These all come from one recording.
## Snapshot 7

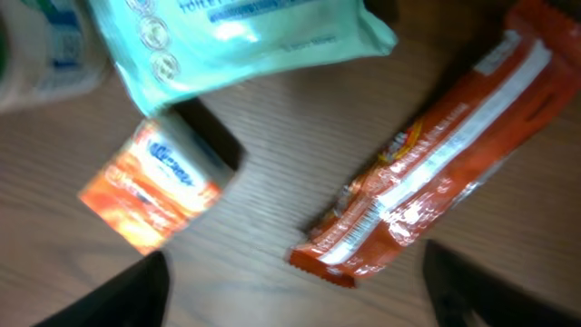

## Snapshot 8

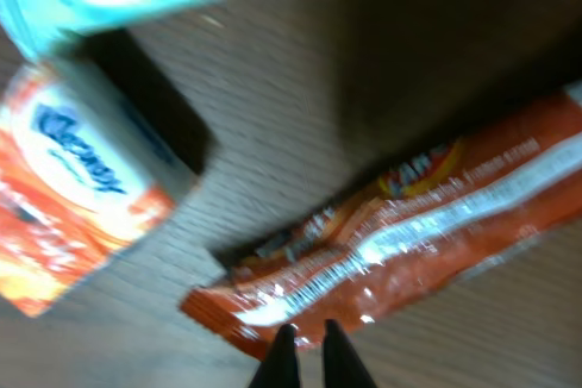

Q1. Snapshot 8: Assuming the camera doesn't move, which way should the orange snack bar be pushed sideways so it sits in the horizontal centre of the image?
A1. right

